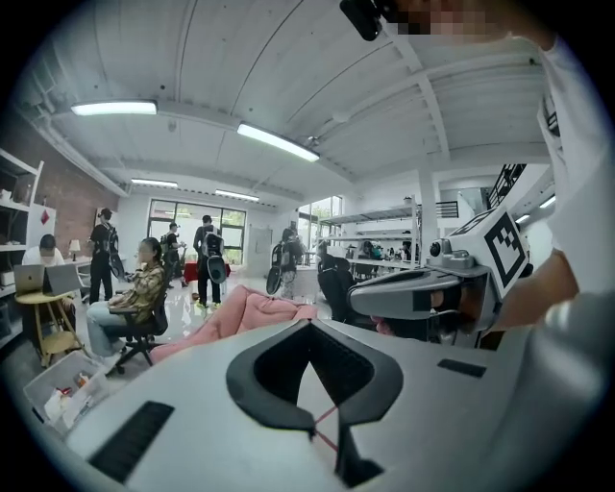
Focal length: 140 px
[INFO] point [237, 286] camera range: 3 ft
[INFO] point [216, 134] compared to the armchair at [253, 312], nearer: the armchair at [253, 312]
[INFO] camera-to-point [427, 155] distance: 6 ft
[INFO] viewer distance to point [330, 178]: 11 ft
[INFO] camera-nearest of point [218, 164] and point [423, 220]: point [423, 220]
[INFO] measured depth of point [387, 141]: 6 ft
